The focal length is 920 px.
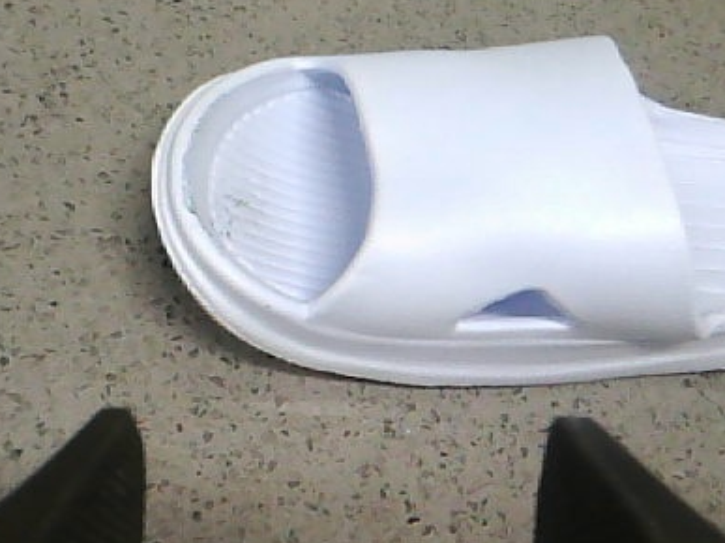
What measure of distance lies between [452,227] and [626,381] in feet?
0.288

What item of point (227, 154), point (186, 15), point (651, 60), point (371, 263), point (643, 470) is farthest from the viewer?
point (651, 60)

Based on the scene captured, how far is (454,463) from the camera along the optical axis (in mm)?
237

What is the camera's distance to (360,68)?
0.241 metres

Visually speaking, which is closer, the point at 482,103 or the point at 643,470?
the point at 643,470

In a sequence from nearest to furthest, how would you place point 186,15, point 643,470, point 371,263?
1. point 643,470
2. point 371,263
3. point 186,15

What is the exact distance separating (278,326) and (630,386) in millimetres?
113

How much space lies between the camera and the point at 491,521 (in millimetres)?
233

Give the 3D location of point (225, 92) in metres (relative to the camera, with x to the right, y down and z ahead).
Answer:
(-0.035, -0.045, 0.231)

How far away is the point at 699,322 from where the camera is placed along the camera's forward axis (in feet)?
0.800

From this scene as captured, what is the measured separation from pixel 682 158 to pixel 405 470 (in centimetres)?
13.1

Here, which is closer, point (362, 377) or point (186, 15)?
point (362, 377)

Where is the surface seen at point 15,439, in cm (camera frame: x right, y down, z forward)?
(-7.5, 3.6, 20.4)

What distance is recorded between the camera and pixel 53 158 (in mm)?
240

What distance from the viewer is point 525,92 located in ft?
0.785

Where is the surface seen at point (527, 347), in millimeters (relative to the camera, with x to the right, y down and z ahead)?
(42, 19, 236)

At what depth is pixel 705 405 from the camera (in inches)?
10.84

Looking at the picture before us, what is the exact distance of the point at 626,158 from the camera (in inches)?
9.20

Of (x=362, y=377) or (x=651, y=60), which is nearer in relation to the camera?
(x=362, y=377)

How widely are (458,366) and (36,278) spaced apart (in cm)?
10.6

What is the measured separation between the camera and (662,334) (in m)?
0.240

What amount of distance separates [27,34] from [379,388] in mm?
139

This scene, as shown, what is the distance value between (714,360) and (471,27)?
14.0 cm
